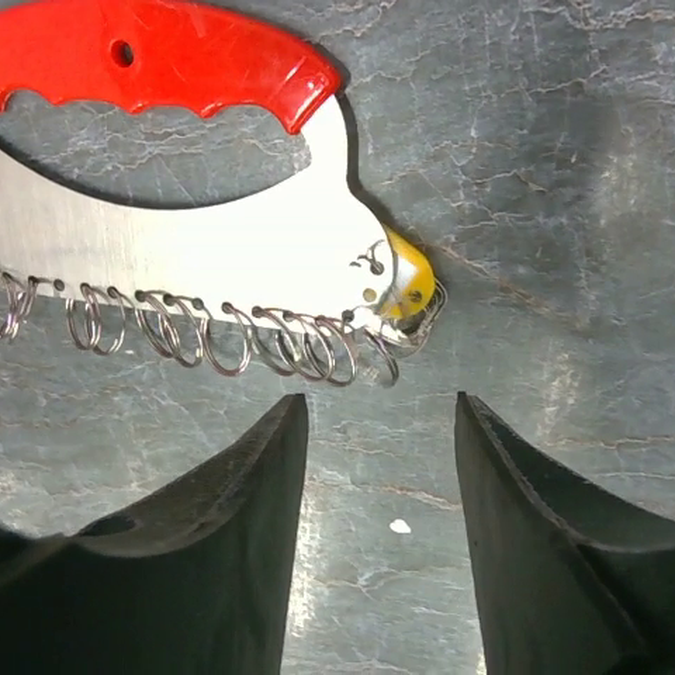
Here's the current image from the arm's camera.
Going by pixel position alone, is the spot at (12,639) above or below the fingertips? The spot at (12,639) appears below the fingertips in the camera image.
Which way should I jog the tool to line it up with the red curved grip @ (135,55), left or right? That's left.
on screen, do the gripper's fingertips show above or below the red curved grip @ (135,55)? The gripper's fingertips appear below the red curved grip @ (135,55) in the picture.
